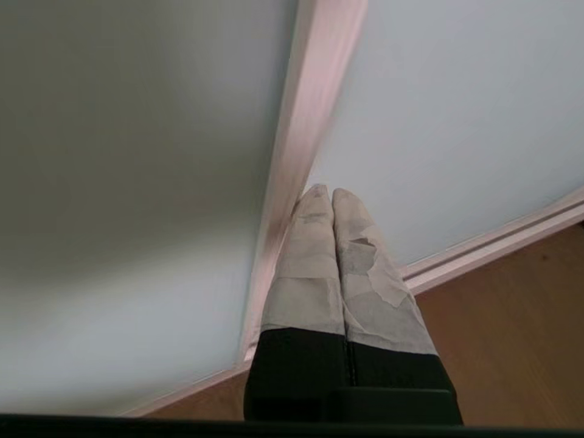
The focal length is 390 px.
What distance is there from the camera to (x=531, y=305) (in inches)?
33.84

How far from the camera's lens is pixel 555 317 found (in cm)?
84.6

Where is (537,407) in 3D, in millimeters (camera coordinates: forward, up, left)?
(770, -374, -487)

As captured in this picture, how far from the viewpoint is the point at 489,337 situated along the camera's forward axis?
0.817 m

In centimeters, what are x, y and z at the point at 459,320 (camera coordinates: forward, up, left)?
(82.1, -21.3, -35.2)

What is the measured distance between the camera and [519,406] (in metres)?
0.764

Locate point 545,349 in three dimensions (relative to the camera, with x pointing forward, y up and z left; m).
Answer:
(0.822, -0.276, -0.537)

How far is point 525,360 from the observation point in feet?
2.657

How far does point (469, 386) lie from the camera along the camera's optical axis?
76.2cm

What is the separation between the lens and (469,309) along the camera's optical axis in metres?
0.837

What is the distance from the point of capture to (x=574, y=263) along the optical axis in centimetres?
88.8

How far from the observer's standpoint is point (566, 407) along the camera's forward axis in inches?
30.54
